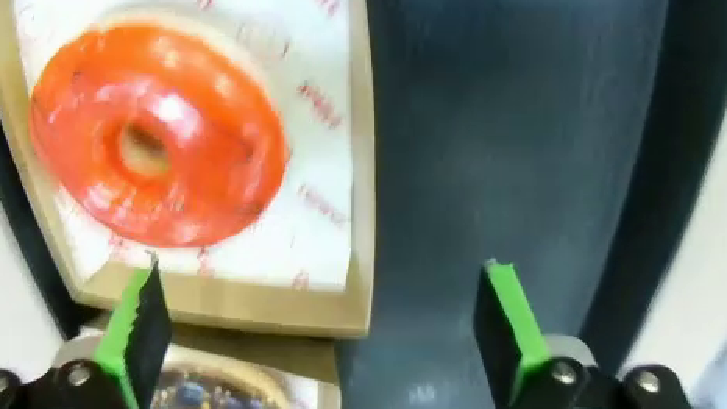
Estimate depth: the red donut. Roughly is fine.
About 18 centimeters
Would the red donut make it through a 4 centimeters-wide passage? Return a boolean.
False
